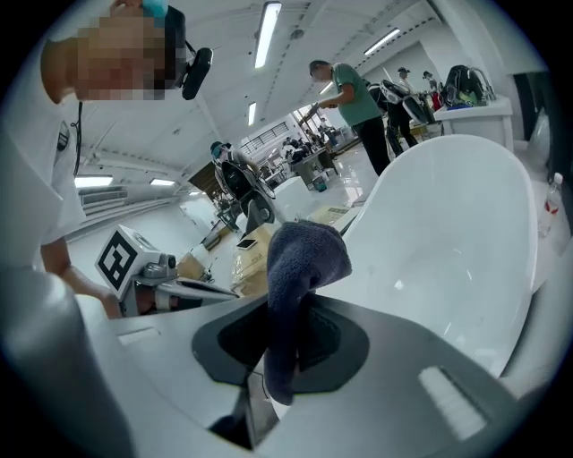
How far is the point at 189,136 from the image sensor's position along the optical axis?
2571mm

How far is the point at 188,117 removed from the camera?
1965 millimetres

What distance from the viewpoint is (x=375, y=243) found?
0.567 metres

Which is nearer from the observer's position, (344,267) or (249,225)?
(344,267)

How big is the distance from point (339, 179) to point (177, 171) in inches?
189.66

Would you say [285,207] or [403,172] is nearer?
[403,172]

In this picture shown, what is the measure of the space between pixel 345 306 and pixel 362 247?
56.9 centimetres

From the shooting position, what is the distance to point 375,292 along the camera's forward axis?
583 millimetres

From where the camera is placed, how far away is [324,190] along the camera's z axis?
277.8 centimetres

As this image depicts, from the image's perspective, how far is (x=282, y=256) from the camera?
0.087m

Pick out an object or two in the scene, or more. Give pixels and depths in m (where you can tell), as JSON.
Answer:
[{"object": "cloth", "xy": [304, 255], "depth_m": 0.084}, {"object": "tub", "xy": [448, 233]}]

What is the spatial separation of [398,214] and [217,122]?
425.6 cm

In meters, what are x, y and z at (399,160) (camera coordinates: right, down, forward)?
(0.655, -0.379, 0.583)

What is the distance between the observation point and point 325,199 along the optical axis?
240.9 centimetres

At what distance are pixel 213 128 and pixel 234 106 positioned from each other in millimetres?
762

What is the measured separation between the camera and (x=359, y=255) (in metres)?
0.545

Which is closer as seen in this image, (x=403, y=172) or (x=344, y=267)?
(x=344, y=267)

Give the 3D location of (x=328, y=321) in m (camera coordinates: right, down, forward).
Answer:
(0.023, 0.049, 0.060)
